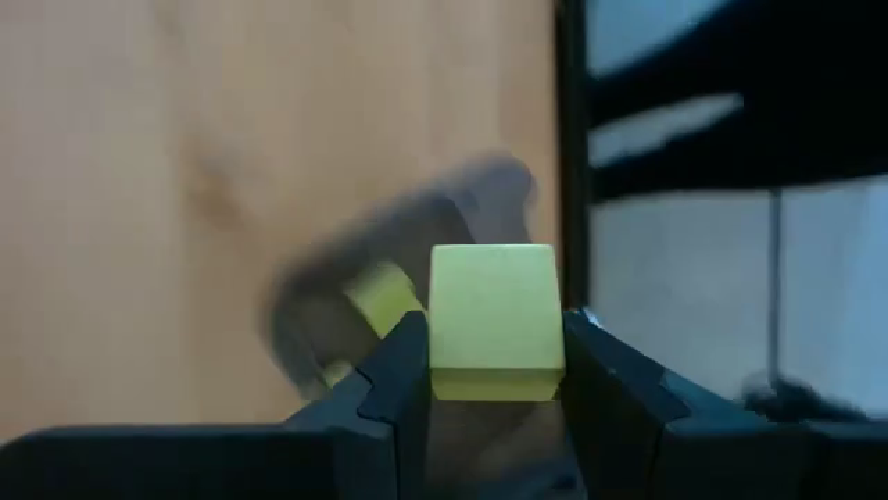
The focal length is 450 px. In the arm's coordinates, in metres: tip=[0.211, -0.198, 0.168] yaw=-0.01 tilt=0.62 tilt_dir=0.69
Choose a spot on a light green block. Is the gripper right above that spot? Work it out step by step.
Light green block: pixel (496, 322)
Where the gripper would land: (489, 332)
Offset right in the picture ≈ -0.006 m
Offset up in the picture ≈ 0.004 m
Picture right, in the arm's axes = (cos(yaw), sin(yaw)) = (cos(-0.01), sin(-0.01)) = (1.000, -0.010)
Picture up, in the arm's axes = (-sin(yaw), cos(yaw)) = (0.010, 1.000)
Move = offset right × picture right + offset up × picture up = -0.006 × (1.000, -0.010) + 0.004 × (0.010, 1.000) = (-0.006, 0.004) m
Goal = tip + move = (0.211, -0.198) + (-0.006, 0.004) = (0.205, -0.194) m
Length of the move = √((-0.006)² + 0.004²) = 0.007 m
Lined up (within 0.02 m)? 0.007 < 0.02, so yes
